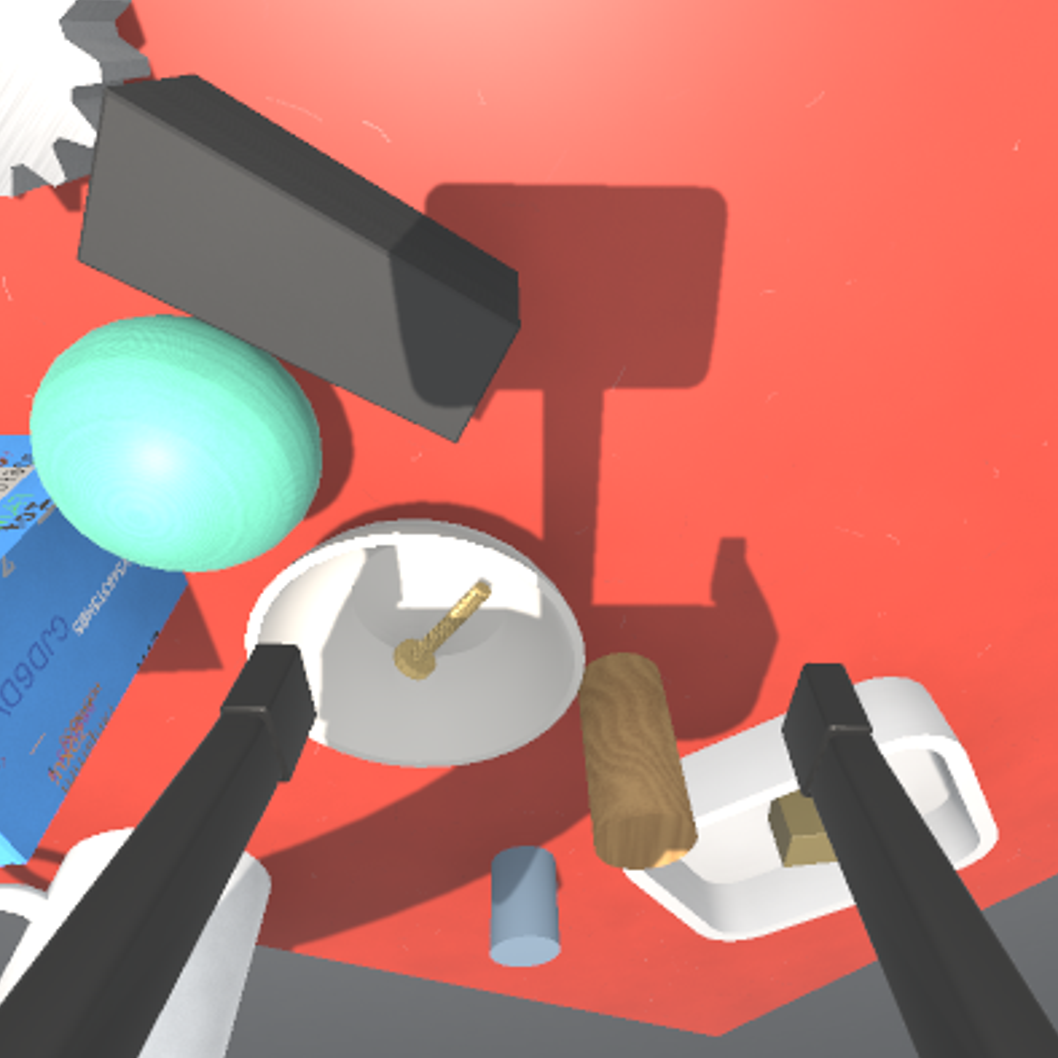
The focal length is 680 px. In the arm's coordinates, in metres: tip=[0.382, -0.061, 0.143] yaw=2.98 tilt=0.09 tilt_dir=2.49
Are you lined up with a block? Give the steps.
Block: pixel (294, 253)
Where the gripper would land: (538, 469)
Gap right in the picture ≈ -0.045 m
Gap up in the picture ≈ 0.067 m
Picture right, in the arm's axes = (cos(yaw), sin(yaw)) = (cos(2.98), sin(2.98)) = (-0.987, 0.161)
Picture up, in the arm's axes = (-sin(yaw), cos(yaw)) = (-0.161, -0.987)
Move = gap right × picture right + gap up × picture up = -0.045 × (-0.987, 0.161) + 0.067 × (-0.161, -0.987) = (0.034, -0.073) m
Goal = tip + move = (0.382, -0.061) + (0.034, -0.073) = (0.416, -0.134) m
Length of the move = √(0.034² + (-0.073)²) = 0.081 m
Lined up (within 0.02 m)? 0.081 ≥ 0.02, so no
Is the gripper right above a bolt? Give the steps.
Bolt: pixel (420, 653)
Where the gripper would land: (538, 469)
Gap right in the picture ≈ -0.039 m
Gap up in the picture ≈ -0.061 m
Picture right, in the arm's axes = (cos(yaw), sin(yaw)) = (cos(2.98), sin(2.98)) = (-0.987, 0.161)
Picture up, in the arm's axes = (-sin(yaw), cos(yaw)) = (-0.161, -0.987)
Move = gap right × picture right + gap up × picture up = -0.039 × (-0.987, 0.161) + (-0.061) × (-0.161, -0.987) = (0.048, 0.054) m
Goal = tip + move = (0.382, -0.061) + (0.048, 0.054) = (0.430, -0.007) m
Length of the move = √(0.048² + 0.054²) = 0.072 m
Lined up (within 0.02 m)? 0.072 ≥ 0.02, so no
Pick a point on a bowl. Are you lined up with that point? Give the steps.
Bowl: pixel (401, 602)
Where the gripper would land: (538, 469)
Gap right in the picture ≈ -0.044 m
Gap up in the picture ≈ -0.047 m
Picture right, in the arm's axes = (cos(yaw), sin(yaw)) = (cos(2.98), sin(2.98)) = (-0.987, 0.161)
Picture up, in the arm's axes = (-sin(yaw), cos(yaw)) = (-0.161, -0.987)
Move = gap right × picture right + gap up × picture up = -0.044 × (-0.987, 0.161) + (-0.047) × (-0.161, -0.987) = (0.051, 0.039) m
Goal = tip + move = (0.382, -0.061) + (0.051, 0.039) = (0.433, -0.022) m
Length of the move = √(0.051² + 0.039²) = 0.064 m
Lined up (within 0.02 m)? 0.064 ≥ 0.02, so no
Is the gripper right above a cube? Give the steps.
Cube: pixel (798, 831)
Where the gripper would land: (538, 469)
Gap right in the picture ≈ 0.112 m
Gap up in the picture ≈ -0.161 m
Picture right, in the arm's axes = (cos(yaw), sin(yaw)) = (cos(2.98), sin(2.98)) = (-0.987, 0.161)
Picture up, in the arm's axes = (-sin(yaw), cos(yaw)) = (-0.161, -0.987)
Move = gap right × picture right + gap up × picture up = 0.112 × (-0.987, 0.161) + (-0.161) × (-0.161, -0.987) = (-0.085, 0.177) m
Goal = tip + move = (0.382, -0.061) + (-0.085, 0.177) = (0.297, 0.116) m
Length of the move = √((-0.085)² + 0.177²) = 0.196 m
Lined up (within 0.02 m)? 0.196 ≥ 0.02, so no
